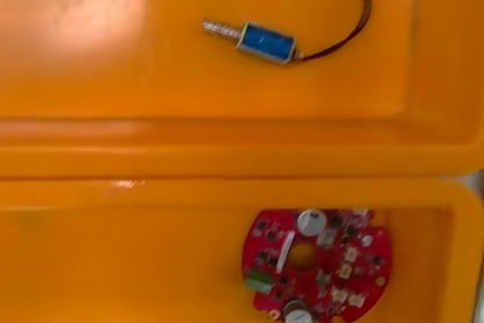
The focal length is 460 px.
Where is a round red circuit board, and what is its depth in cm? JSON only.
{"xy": [343, 264], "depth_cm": 28.1}
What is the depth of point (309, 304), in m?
0.290
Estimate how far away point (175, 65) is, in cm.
26.4
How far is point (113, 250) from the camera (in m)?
0.289
